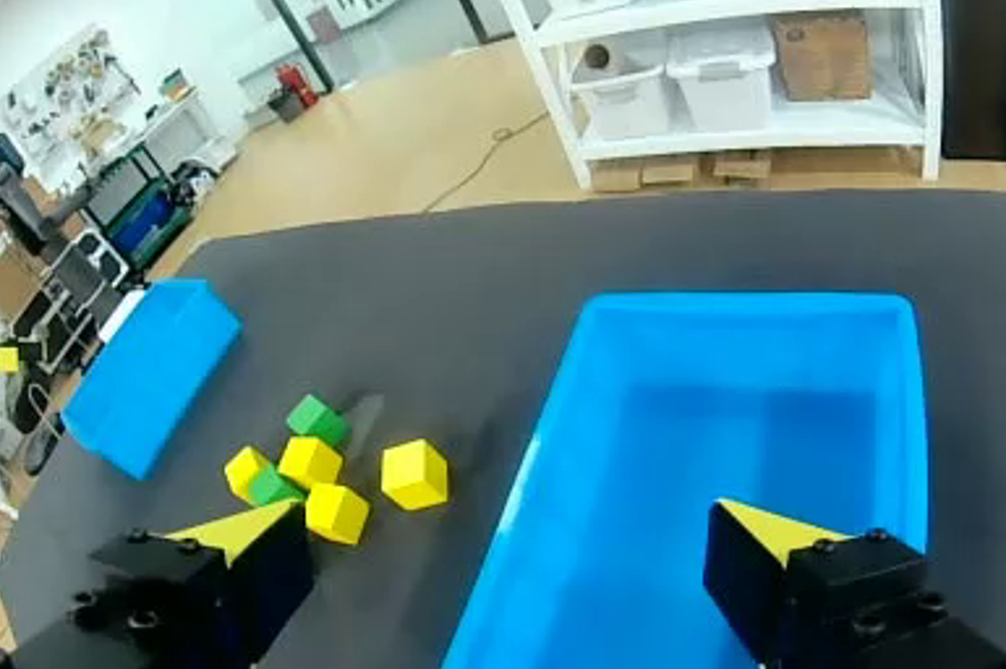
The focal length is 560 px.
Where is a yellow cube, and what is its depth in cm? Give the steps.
Position in the image: (414, 471)
Edge pixels: (382, 474), (448, 474)
Size in the image = 448 − 382 = 66 px
Actual size ≈ 4.0 cm
Distance from the camera = focal length × actual size ÷ size in the image = 560 × 4.0 ÷ 66 = 33.9 cm
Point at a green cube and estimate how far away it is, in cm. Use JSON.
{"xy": [314, 419], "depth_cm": 38.5}
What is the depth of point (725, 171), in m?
1.50
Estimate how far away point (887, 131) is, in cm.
119.4
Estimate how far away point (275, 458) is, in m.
0.42
